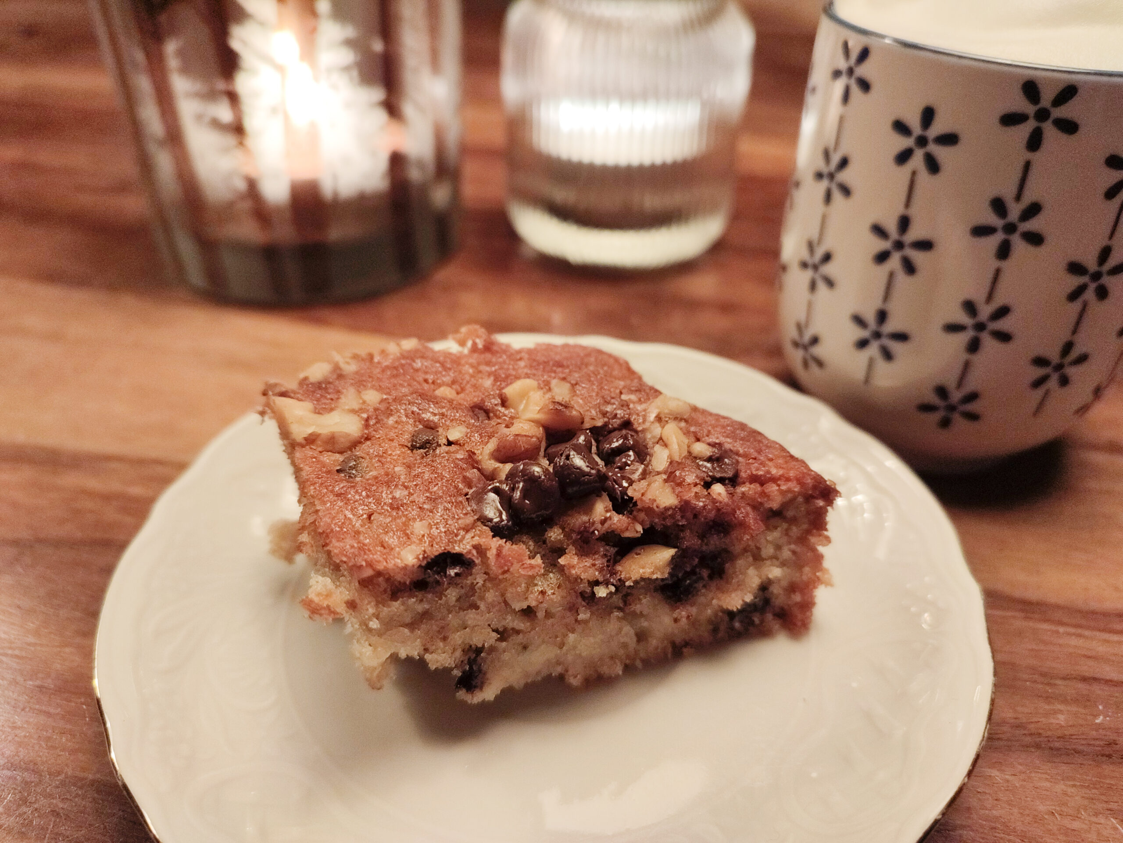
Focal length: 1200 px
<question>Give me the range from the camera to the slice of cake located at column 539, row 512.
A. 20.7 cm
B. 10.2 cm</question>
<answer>A</answer>
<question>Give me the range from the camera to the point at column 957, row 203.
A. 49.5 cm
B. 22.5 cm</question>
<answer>B</answer>
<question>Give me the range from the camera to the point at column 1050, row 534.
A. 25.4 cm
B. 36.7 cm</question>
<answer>A</answer>
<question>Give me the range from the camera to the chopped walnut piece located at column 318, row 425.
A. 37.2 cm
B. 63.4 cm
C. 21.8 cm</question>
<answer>C</answer>
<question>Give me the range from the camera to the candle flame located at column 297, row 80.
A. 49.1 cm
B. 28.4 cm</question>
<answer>B</answer>
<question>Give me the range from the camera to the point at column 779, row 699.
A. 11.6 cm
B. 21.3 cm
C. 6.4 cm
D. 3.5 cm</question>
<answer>B</answer>
